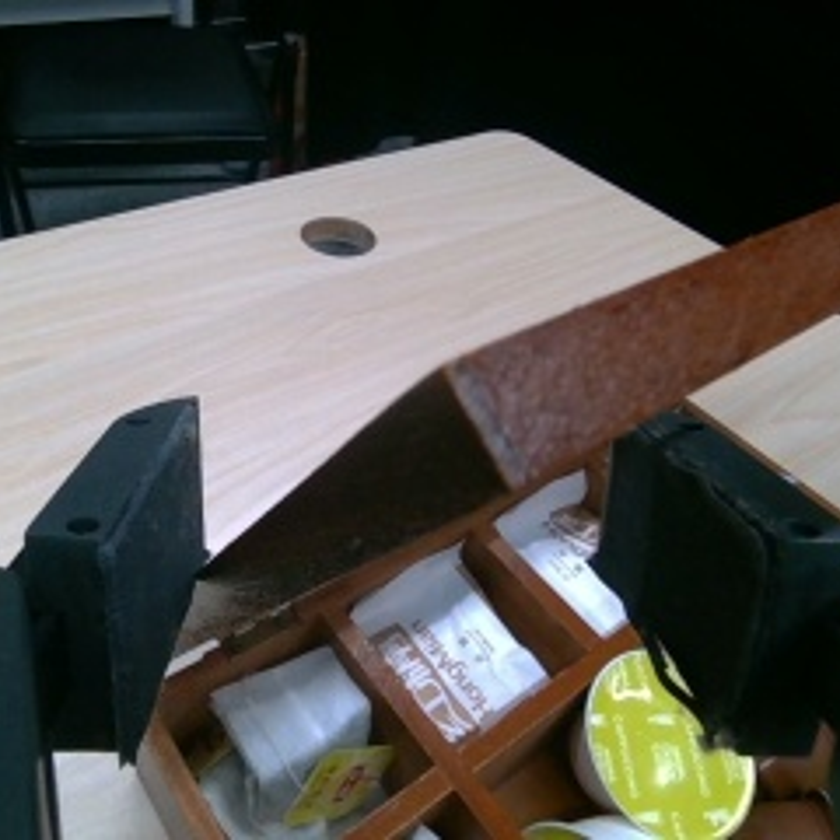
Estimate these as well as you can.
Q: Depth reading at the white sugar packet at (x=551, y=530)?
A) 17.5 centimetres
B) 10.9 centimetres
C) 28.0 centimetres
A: C
